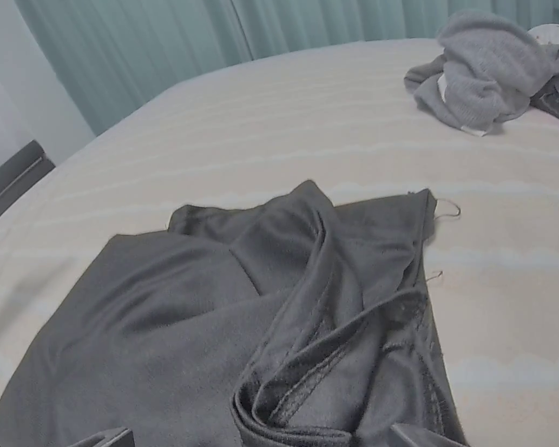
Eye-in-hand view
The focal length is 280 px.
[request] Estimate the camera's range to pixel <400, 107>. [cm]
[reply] around 36.9 centimetres
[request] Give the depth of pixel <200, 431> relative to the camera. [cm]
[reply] around 9.8 centimetres
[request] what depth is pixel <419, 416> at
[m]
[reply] around 0.091 metres
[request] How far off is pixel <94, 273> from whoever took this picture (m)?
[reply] around 0.217 metres
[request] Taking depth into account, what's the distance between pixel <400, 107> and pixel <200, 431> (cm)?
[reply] around 41.9 centimetres
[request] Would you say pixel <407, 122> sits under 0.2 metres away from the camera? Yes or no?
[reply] no
